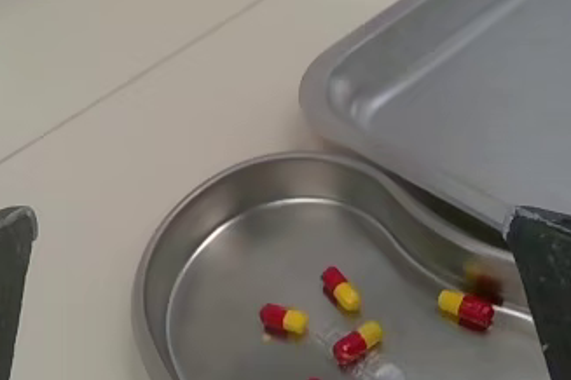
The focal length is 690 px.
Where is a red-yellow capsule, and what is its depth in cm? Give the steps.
Pixel: (364, 339)
Opposite edges: (336, 358), (381, 328)
Size in pixels = sqrt((381 - 336)^2 + (358 - 328)^2) = 54 px
True size: about 1.8 cm
Depth = focal length * true size / size in pixels = 690 * 1.8 / 54 = 23.0 cm
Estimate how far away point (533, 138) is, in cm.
28.2
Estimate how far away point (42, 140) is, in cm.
37.3
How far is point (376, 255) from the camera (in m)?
0.254
